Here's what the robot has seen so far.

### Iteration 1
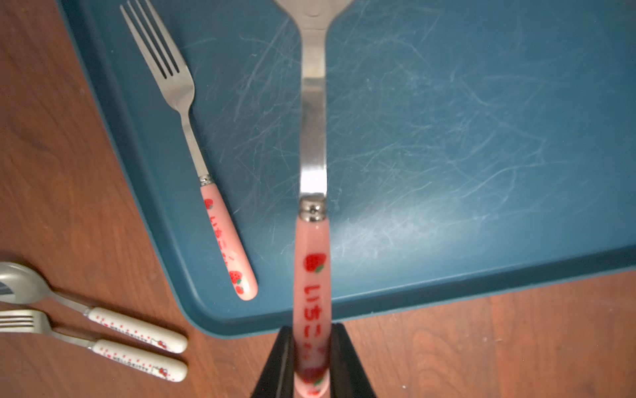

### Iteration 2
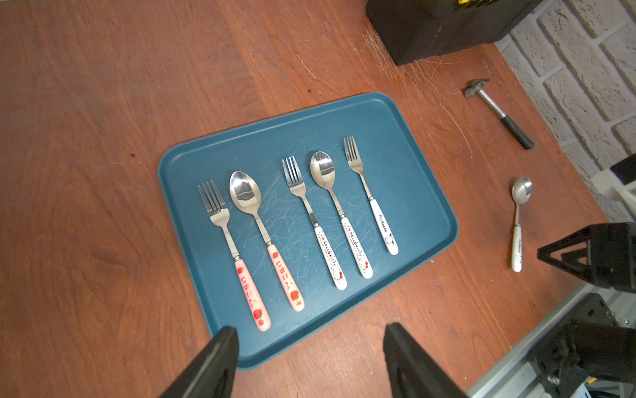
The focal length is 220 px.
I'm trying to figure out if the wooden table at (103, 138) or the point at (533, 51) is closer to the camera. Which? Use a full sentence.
Of the wooden table at (103, 138) and the point at (533, 51), the one in front from the camera's view is the wooden table at (103, 138).

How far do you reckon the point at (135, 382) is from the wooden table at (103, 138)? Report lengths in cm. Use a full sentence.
The wooden table at (103, 138) lies at a distance from the point at (135, 382) of about 26.6 cm.

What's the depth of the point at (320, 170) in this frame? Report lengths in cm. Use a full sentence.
The z-distance from the camera to the point at (320, 170) is 31.8 cm.

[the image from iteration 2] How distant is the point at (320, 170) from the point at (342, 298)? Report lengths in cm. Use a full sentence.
A string stretched from the point at (342, 298) to the point at (320, 170) would measure 16.6 cm.

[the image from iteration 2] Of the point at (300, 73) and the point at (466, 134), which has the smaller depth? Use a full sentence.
Looking at the point at (300, 73) and the point at (466, 134), the camera sits closer to the point at (300, 73).

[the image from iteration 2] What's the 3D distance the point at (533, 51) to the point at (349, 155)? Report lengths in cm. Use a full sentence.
The distance of the point at (533, 51) from the point at (349, 155) is about 56.8 cm.

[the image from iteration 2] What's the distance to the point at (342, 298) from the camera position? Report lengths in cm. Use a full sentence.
The camera is separated from the point at (342, 298) by 29.4 cm.

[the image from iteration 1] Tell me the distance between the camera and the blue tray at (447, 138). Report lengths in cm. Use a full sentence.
From the look of it, the blue tray at (447, 138) is 13.6 cm from the camera.

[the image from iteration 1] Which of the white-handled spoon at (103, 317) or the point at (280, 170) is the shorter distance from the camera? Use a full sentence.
Of the white-handled spoon at (103, 317) and the point at (280, 170), the shallower in depth is the point at (280, 170).

